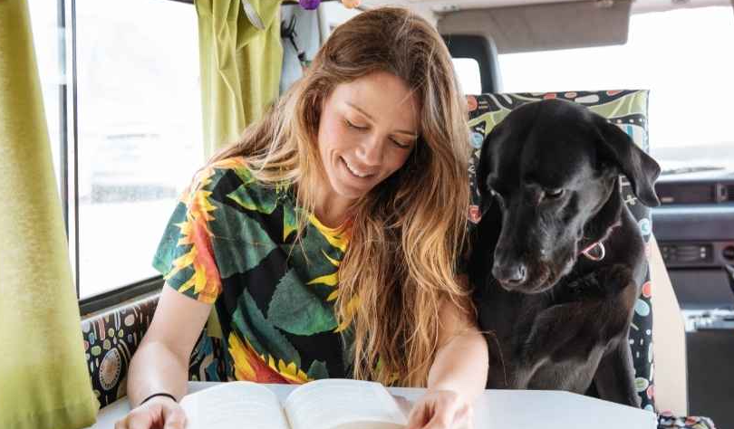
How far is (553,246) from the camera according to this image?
1.54 meters

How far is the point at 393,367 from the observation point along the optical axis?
1.60 meters

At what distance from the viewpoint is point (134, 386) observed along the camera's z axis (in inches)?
53.8

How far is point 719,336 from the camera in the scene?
2459 mm

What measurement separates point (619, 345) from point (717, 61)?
2.68 ft

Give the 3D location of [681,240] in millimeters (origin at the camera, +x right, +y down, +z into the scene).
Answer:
(1159, 96, 2892)

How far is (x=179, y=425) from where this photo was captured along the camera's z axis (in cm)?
107

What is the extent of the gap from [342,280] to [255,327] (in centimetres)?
21

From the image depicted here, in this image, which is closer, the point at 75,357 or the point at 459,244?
the point at 75,357

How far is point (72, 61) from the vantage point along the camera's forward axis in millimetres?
1614

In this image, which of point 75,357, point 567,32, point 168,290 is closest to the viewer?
point 75,357

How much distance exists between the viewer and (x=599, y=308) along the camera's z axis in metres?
1.64

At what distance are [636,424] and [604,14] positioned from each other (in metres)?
1.06

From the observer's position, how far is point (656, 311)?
1.72 m

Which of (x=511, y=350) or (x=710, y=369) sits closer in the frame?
(x=511, y=350)

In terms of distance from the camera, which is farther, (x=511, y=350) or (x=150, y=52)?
(x=150, y=52)

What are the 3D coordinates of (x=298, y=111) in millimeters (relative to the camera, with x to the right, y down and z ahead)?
(-139, -208, 1560)

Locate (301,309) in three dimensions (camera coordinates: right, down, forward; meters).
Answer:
(-0.13, 0.19, 1.58)

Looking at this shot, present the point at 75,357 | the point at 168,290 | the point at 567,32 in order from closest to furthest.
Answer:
1. the point at 75,357
2. the point at 168,290
3. the point at 567,32

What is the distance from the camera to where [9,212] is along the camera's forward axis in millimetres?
1077

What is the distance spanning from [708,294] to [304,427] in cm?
207

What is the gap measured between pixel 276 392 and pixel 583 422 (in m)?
0.55

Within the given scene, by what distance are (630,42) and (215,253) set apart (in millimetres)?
1158
